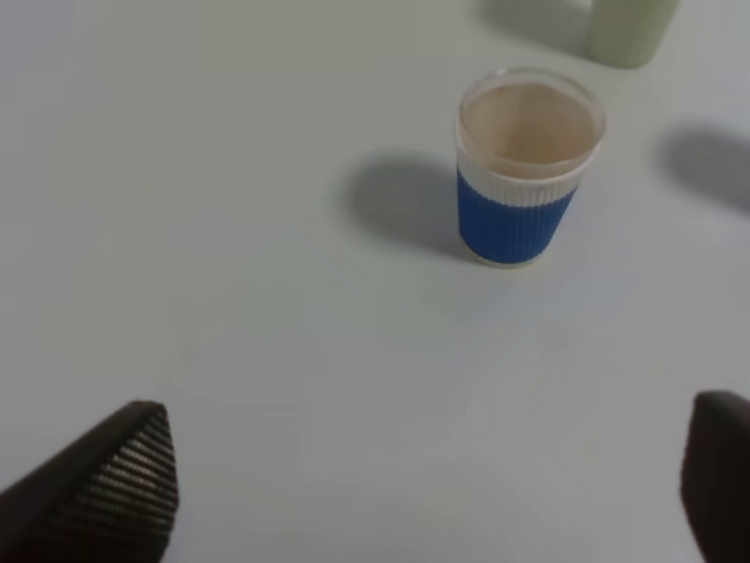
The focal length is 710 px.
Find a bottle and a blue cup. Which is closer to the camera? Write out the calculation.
Bottle: at (628, 28), depth ≈ 30.4 cm
Blue cup: at (513, 199), depth ≈ 22.8 cm
Compare the depths: 22.8 < 30.4
Answer: blue cup
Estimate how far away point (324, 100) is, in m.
0.314
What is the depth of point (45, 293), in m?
0.261
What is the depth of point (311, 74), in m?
0.323
